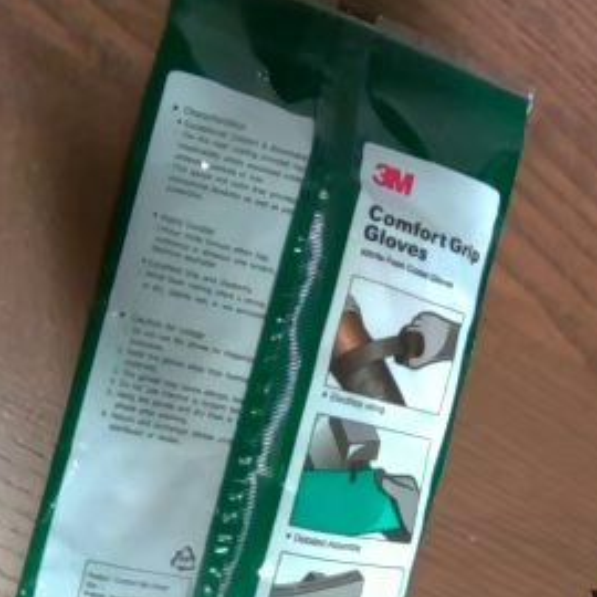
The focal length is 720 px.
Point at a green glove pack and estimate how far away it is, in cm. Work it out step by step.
Position in the image: (328, 153)
Endpoints: (85, 345), (447, 438)
Span in the image = √((447 - 85)² + (438 - 345)²) = 374 px
Real span ≈ 13.2 cm
Depth = focal length · real span / span in the image = 720 · 13.2 / 374 = 25.4 cm
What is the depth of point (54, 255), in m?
0.230
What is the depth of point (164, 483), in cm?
23.2
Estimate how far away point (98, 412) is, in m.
0.228
